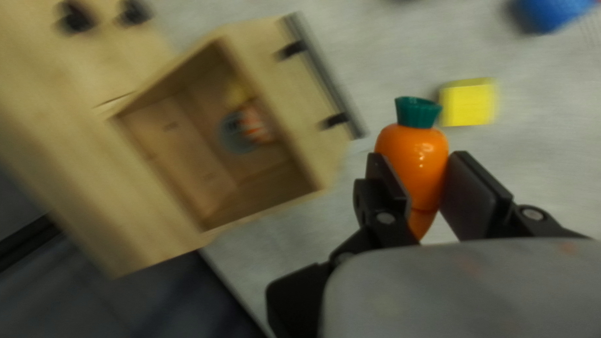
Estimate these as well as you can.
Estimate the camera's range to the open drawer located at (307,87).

0.336 m

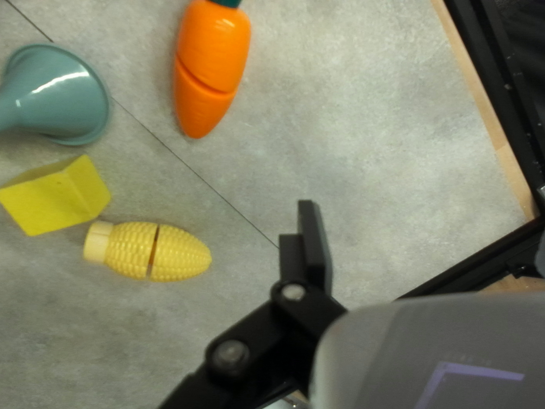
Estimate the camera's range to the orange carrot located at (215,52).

0.189 m

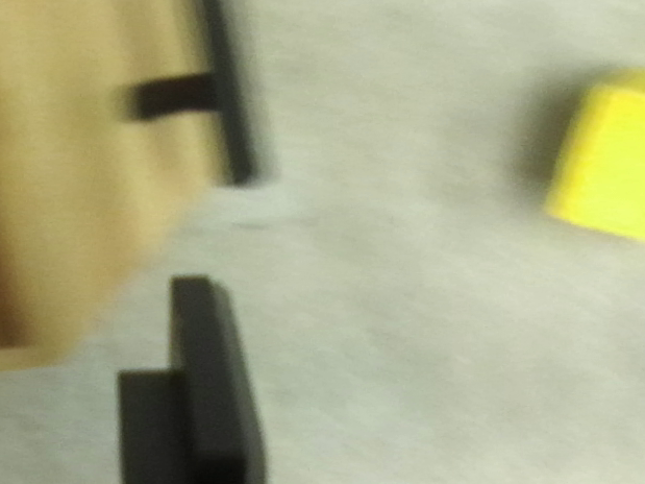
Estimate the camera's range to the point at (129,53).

0.277 m

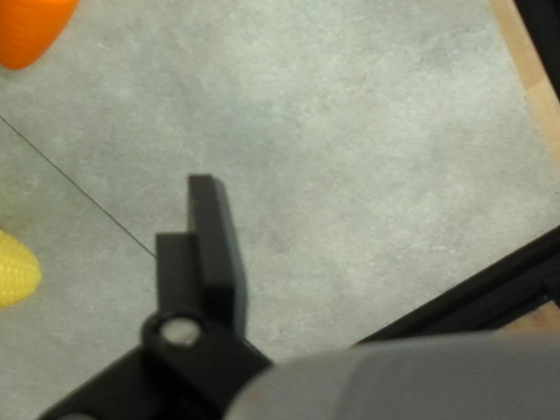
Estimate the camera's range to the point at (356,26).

0.258 m

